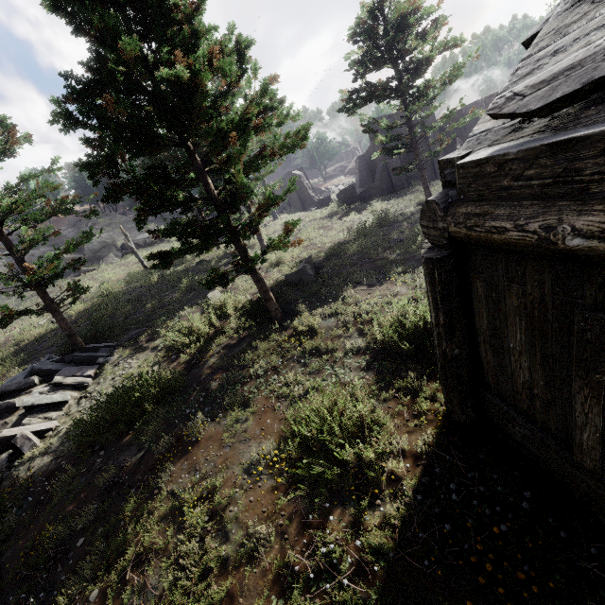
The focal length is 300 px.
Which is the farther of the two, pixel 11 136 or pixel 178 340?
pixel 11 136

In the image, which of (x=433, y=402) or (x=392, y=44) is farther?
(x=392, y=44)

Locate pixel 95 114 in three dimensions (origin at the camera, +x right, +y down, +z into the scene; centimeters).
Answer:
(-385, -350, 564)

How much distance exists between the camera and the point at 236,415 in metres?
5.92

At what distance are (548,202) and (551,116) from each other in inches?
30.2

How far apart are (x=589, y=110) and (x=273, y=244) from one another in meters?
6.77

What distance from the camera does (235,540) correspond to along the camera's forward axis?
394cm

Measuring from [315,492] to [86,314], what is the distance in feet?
68.7

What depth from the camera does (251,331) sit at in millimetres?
9273

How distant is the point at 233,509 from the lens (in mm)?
4344

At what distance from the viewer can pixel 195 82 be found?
18.8ft

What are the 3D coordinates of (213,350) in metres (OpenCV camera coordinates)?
(-2.66, 1.42, 8.99)

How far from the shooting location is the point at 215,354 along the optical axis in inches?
344

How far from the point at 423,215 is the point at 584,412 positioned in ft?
8.03

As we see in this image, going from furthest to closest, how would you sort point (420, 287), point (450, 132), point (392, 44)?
point (450, 132)
point (392, 44)
point (420, 287)

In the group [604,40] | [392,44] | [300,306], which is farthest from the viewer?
[392,44]

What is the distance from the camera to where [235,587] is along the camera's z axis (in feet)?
11.6

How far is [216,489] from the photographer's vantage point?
15.3ft

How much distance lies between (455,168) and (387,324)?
445 centimetres

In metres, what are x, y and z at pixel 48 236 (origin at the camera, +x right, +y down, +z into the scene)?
(-10.58, -2.74, 12.61)

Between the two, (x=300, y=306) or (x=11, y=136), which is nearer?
(x=300, y=306)

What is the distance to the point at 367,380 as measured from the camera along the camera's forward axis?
600 cm

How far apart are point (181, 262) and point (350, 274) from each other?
18.5m
